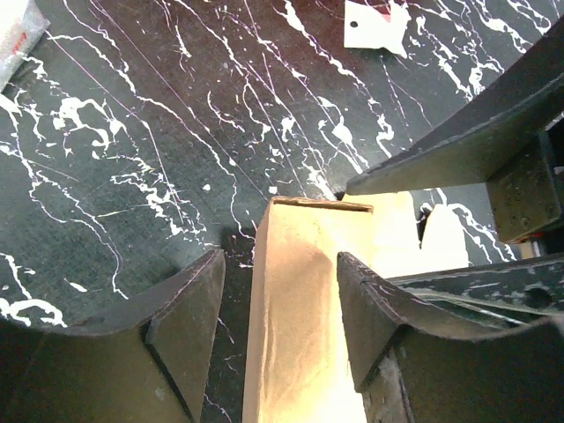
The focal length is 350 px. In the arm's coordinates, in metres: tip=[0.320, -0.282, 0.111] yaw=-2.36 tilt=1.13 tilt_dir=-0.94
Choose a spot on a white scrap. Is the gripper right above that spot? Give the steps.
White scrap: pixel (374, 25)
Where the gripper would land: (274, 261)
Offset right in the picture ≈ 0.116 m
Offset up in the picture ≈ 0.230 m
Picture right, in the arm's axes = (cos(yaw), sin(yaw)) = (cos(-2.36), sin(-2.36)) = (-0.710, -0.704)
Picture up, in the arm's axes = (-sin(yaw), cos(yaw)) = (0.704, -0.710)
Move = offset right · picture right + offset up · picture up = 0.116 · (-0.710, -0.704) + 0.230 · (0.704, -0.710) = (0.080, -0.245) m
Goal = tip + move = (0.320, -0.282) + (0.080, -0.245) = (0.400, -0.527) m
Distance to move = √(0.080² + (-0.245)²) = 0.258 m
Lined up (within 0.02 m)? 0.258 ≥ 0.02, so no
